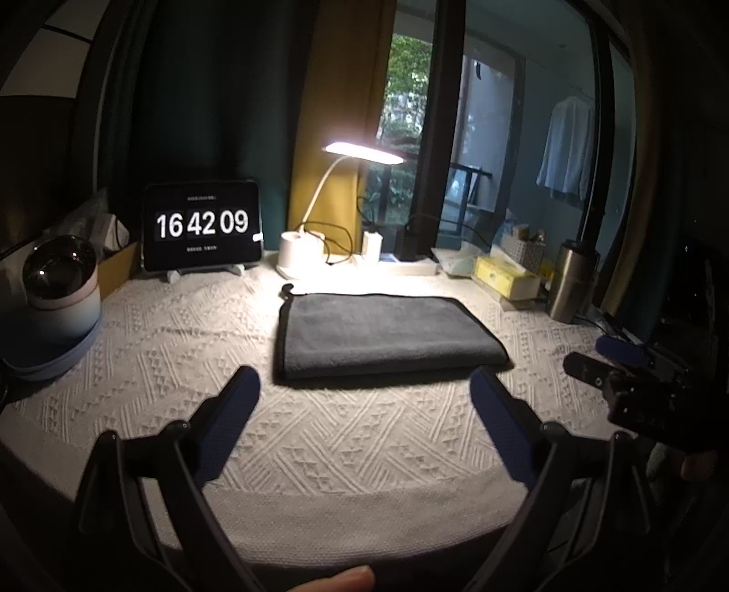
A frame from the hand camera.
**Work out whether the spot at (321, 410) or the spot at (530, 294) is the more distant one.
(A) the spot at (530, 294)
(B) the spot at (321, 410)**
(A)

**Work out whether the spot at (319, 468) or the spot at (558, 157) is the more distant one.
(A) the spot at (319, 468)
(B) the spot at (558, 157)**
(B)

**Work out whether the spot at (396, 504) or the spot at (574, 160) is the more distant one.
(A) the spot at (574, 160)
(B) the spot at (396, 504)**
(A)

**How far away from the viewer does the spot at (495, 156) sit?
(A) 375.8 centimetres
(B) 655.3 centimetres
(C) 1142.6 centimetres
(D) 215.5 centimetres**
(D)

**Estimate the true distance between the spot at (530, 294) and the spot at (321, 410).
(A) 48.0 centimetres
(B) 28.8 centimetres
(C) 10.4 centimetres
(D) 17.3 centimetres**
(A)

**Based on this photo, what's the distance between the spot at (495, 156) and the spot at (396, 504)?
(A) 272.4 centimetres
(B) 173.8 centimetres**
(A)

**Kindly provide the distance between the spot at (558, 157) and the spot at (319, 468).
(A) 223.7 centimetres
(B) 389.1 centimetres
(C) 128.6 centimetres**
(A)

